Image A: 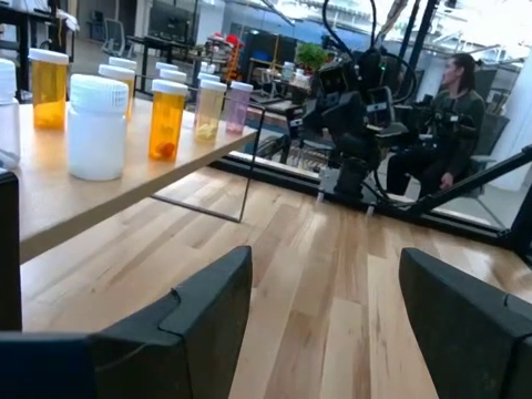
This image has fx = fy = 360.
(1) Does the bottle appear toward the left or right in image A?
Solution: Left
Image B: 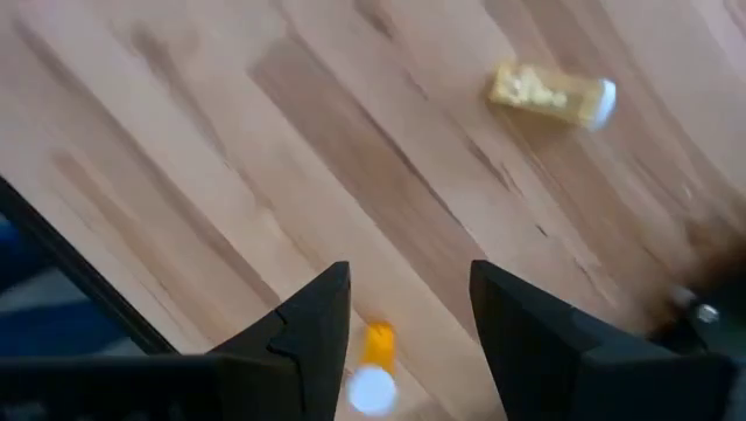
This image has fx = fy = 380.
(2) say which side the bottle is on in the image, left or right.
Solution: Right
